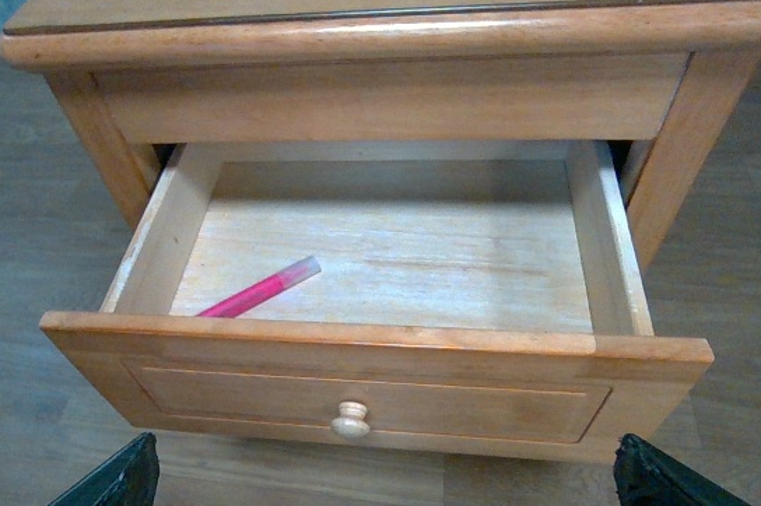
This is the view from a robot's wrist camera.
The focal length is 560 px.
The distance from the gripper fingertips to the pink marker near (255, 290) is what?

That's about 35.6cm.

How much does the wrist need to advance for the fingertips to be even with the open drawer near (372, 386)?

Roughly 19.1cm ahead of the tips.

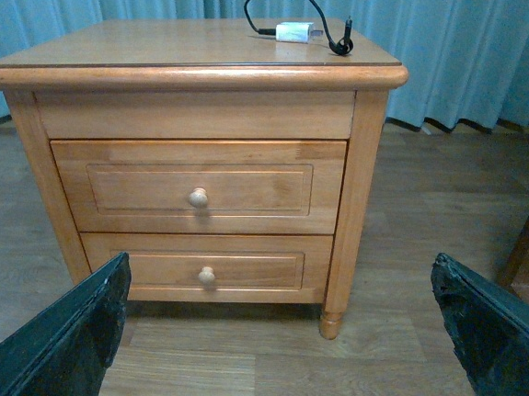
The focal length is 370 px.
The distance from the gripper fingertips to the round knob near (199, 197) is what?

That's about 37.4cm.

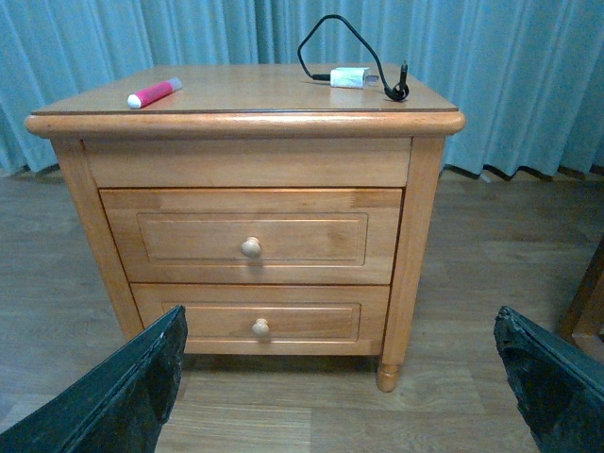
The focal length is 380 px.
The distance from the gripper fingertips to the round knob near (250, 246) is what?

That's about 37.9cm.

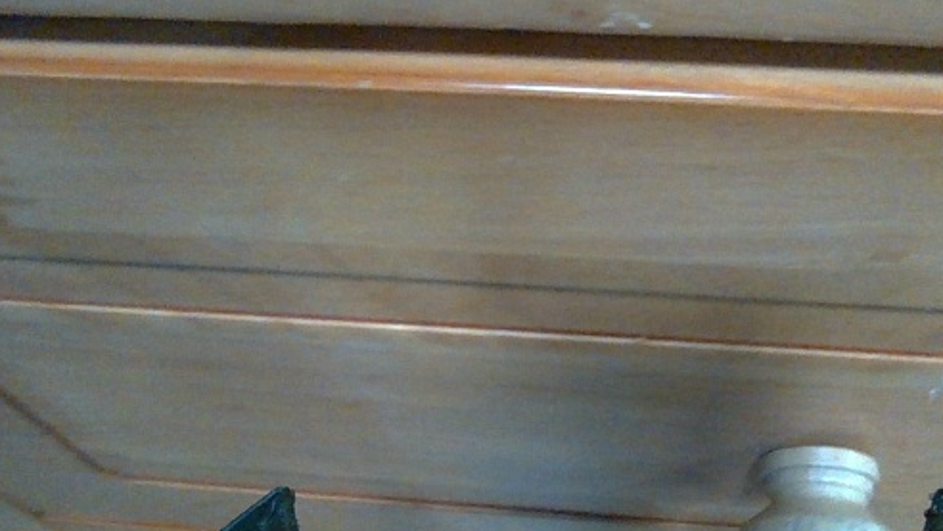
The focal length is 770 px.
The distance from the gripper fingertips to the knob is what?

That's about 3.4cm.

